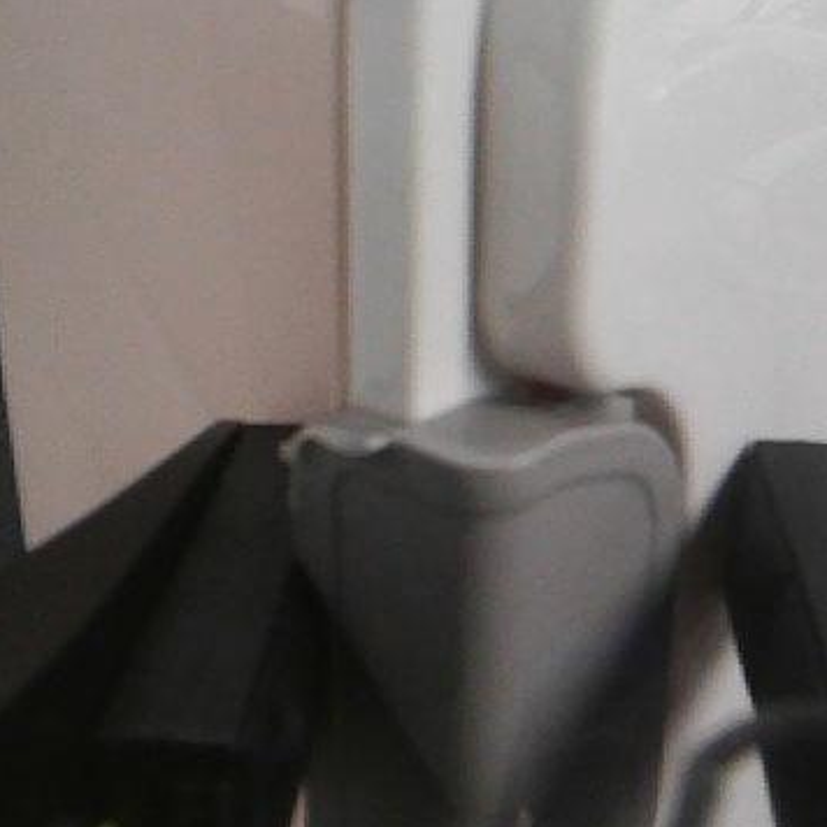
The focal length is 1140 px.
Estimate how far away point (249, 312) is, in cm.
10.1
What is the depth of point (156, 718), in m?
0.074
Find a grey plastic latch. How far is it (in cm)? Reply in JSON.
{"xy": [486, 547], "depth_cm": 8.5}
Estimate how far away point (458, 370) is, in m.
0.093
